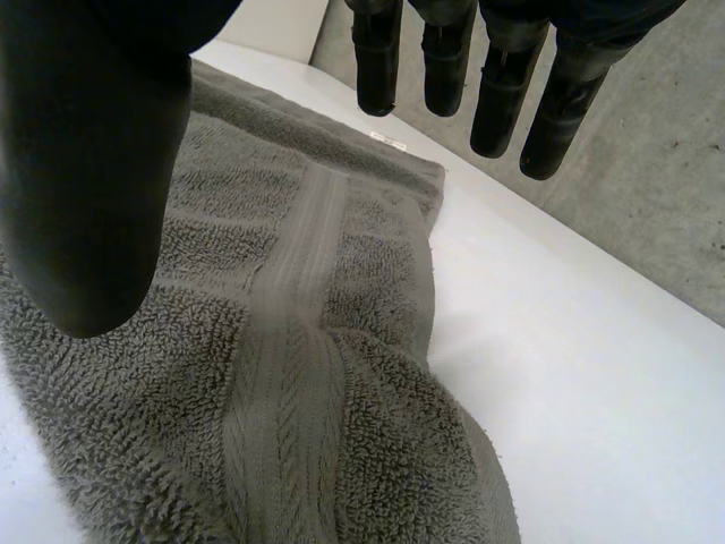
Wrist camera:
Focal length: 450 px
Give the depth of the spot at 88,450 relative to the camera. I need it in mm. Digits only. 112
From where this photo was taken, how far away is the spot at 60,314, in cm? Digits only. 8.1
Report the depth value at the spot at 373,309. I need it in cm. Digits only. 22.1
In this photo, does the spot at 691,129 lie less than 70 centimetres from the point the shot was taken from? Yes
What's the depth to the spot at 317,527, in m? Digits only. 0.113
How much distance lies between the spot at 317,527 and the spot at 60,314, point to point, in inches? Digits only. 3.1
